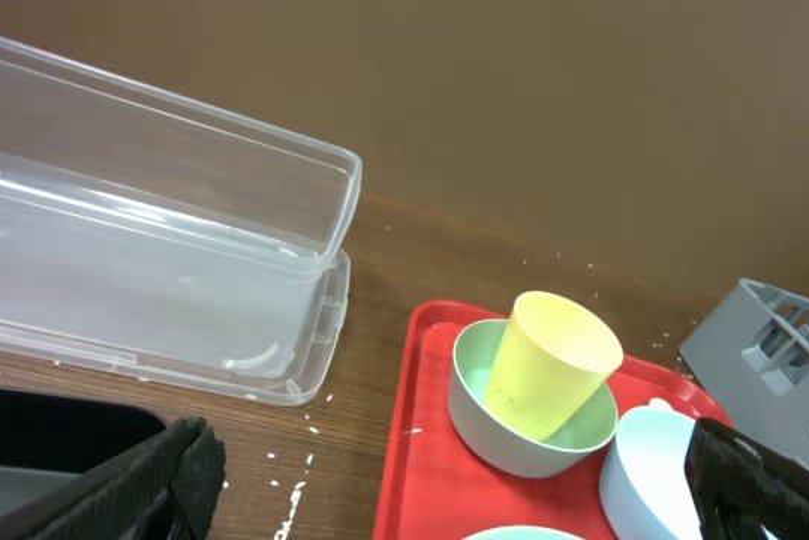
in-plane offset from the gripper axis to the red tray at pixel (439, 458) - Left 0.01 m; down 0.17 m.
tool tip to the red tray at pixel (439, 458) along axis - 0.15 m.
